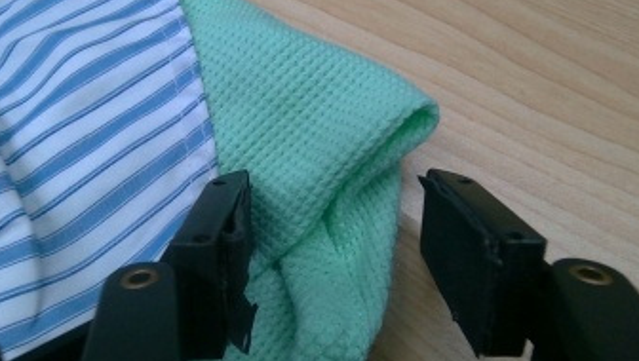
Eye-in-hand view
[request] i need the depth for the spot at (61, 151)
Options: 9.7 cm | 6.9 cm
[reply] 9.7 cm
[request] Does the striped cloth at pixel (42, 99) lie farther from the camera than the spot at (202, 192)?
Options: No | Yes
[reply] Yes
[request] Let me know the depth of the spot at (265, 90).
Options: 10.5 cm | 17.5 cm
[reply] 10.5 cm
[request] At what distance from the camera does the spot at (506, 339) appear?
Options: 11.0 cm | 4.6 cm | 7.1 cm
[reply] 7.1 cm
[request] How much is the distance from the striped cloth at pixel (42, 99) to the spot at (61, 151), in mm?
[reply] 16 mm
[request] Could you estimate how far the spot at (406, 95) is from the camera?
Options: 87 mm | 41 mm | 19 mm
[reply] 87 mm
